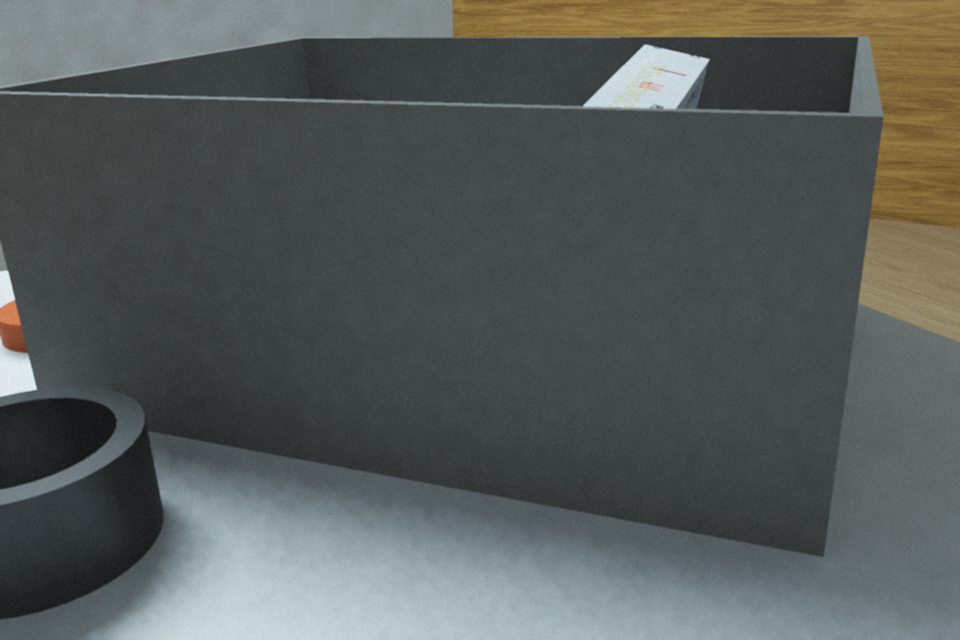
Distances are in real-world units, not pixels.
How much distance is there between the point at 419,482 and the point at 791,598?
0.166m

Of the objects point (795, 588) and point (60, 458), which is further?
point (60, 458)

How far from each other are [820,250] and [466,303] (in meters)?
0.137

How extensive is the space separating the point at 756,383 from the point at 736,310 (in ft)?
0.097

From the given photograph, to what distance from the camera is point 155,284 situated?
42.3 centimetres

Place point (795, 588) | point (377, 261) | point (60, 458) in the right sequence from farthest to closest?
point (60, 458), point (377, 261), point (795, 588)

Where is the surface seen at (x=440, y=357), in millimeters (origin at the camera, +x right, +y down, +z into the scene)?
(-17, 16, 379)

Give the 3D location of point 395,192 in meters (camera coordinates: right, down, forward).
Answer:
(-0.034, -0.051, 0.358)

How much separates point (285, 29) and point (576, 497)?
31.58 inches

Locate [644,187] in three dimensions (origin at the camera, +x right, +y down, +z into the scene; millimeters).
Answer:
(59, -48, 321)

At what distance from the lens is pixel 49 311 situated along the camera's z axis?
45.5cm

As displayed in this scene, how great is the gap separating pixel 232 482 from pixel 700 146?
25.6 cm

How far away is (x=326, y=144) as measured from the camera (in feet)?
1.187

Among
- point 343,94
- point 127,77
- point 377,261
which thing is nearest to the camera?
point 377,261

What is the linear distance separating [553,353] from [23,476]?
0.803ft

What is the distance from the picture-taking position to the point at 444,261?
362 millimetres

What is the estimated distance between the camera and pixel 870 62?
16.48 inches

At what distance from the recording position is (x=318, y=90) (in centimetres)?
68.5

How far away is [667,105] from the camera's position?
1.393ft

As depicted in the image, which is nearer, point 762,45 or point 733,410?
point 733,410

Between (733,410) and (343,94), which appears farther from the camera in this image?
(343,94)

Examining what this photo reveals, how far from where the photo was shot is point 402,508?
0.389 meters

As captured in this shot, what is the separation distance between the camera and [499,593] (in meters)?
0.334
